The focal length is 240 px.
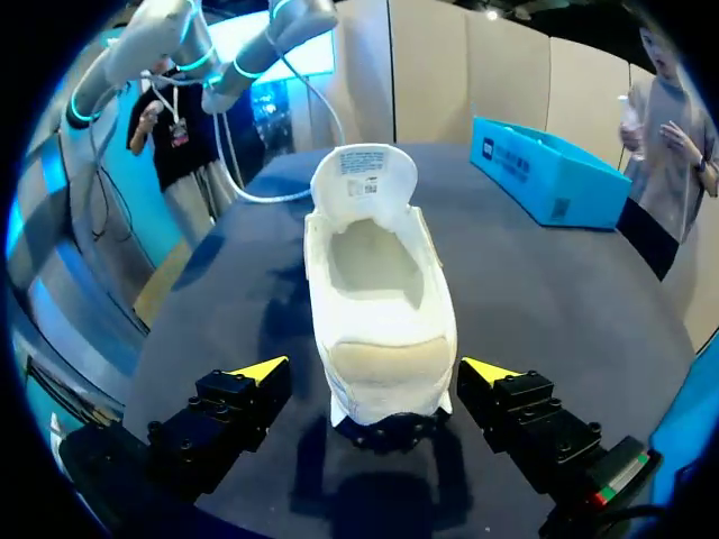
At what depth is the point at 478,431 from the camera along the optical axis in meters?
0.15

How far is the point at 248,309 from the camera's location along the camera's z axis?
248 mm

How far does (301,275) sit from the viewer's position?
0.28 m

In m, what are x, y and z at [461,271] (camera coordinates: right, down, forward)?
(0.106, -0.006, 0.278)

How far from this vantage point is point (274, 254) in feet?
1.05

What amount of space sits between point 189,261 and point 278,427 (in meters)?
0.34

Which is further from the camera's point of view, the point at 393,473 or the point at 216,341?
the point at 216,341

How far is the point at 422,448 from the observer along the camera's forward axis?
14.4cm

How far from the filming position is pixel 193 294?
0.27m

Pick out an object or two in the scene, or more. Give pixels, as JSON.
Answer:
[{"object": "shoe", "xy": [376, 304]}]

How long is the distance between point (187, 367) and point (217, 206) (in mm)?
1178

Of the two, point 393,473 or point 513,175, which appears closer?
point 393,473

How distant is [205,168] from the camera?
2.884 feet

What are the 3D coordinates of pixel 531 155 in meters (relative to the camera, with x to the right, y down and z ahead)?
(0.294, -0.227, 0.329)

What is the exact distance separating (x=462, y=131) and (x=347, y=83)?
0.99 metres

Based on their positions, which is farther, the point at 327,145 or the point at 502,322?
the point at 327,145

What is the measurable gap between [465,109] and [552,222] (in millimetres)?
1702

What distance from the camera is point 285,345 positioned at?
0.21 m
